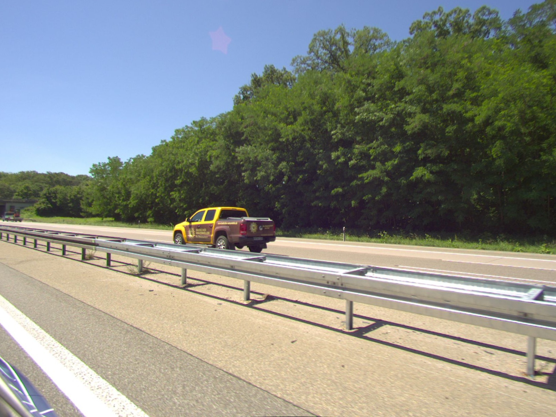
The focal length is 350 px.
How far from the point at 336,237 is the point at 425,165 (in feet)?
57.5

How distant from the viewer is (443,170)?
25595mm

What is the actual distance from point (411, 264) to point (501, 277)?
285 centimetres

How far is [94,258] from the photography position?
11.5 m

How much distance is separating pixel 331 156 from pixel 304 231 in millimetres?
20522

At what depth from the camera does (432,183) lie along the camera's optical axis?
25354 millimetres

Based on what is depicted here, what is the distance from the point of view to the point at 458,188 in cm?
2578

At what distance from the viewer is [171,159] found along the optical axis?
48.2 m

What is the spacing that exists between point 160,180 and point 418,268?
156 feet

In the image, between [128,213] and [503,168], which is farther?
[128,213]

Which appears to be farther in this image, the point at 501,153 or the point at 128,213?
the point at 128,213

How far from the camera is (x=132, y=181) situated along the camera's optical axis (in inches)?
2730

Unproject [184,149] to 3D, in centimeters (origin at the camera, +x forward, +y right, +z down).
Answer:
(4988, -1332, -818)

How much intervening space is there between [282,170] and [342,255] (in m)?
23.3

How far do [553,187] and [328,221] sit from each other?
19083mm

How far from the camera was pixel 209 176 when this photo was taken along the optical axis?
43338 millimetres

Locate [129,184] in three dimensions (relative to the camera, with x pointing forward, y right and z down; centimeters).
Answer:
(6291, -2636, -410)

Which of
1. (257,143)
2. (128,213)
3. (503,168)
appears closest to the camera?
(503,168)

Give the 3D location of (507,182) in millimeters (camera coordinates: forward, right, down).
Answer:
(22562, 15428, -1674)

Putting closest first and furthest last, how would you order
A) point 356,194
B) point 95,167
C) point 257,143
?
point 356,194 → point 257,143 → point 95,167

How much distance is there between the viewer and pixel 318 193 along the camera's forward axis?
103ft

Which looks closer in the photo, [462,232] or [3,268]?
[3,268]

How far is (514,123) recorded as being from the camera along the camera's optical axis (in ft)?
65.1
